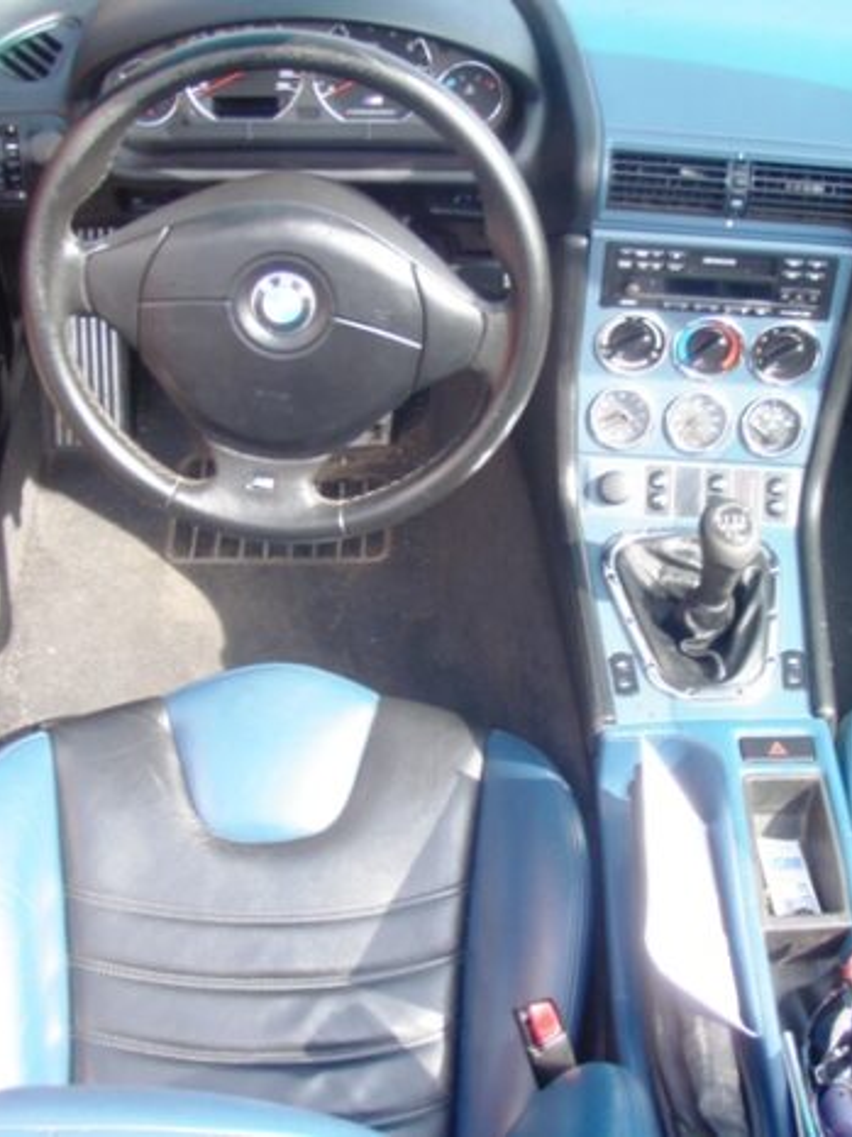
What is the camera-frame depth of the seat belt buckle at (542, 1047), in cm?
118.5
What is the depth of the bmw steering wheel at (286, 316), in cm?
122.5
